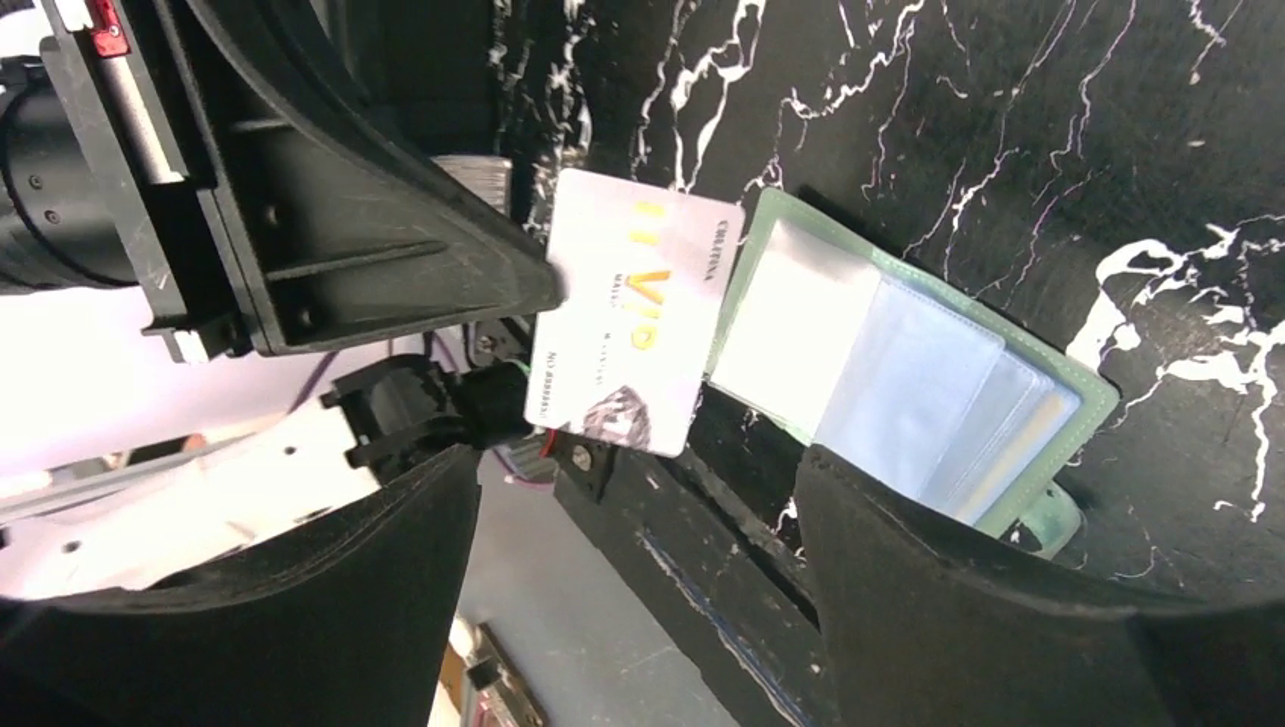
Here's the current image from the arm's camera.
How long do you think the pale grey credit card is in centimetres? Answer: 8.1 cm.
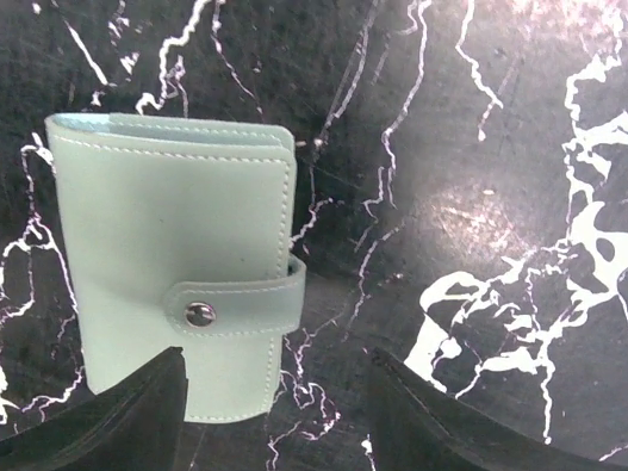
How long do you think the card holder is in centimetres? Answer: 10.6 cm.
